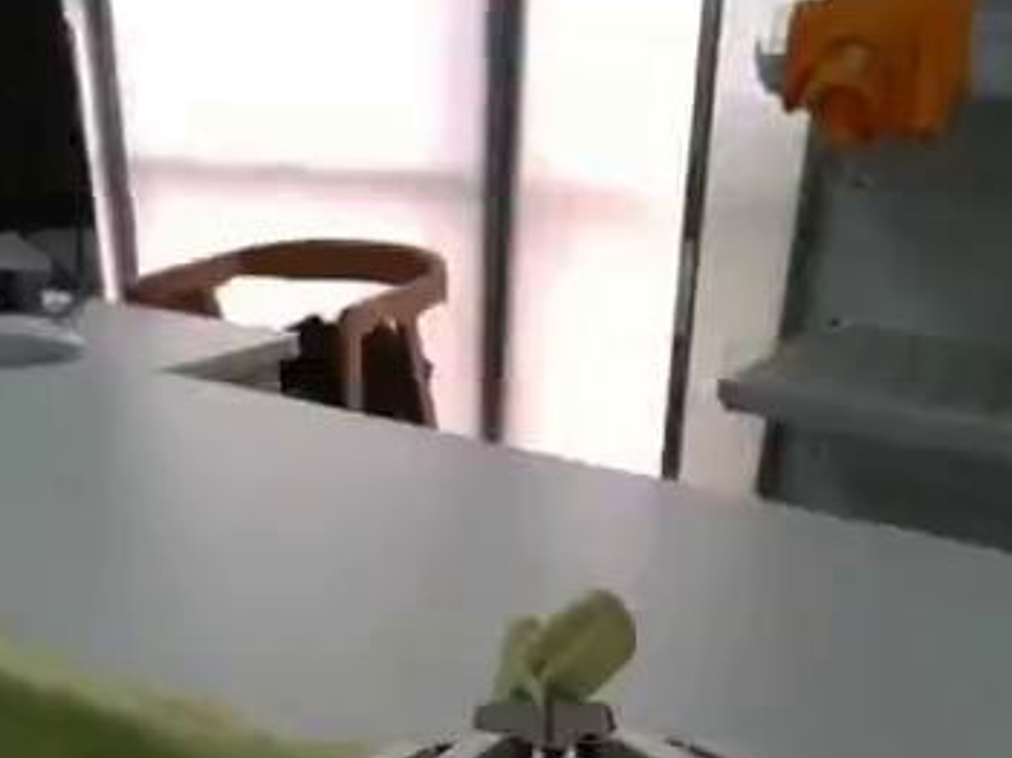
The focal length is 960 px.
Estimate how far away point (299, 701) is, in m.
0.398
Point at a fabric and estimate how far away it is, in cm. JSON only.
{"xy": [877, 44], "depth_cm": 96.4}
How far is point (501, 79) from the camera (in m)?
1.855
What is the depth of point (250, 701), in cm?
39.7
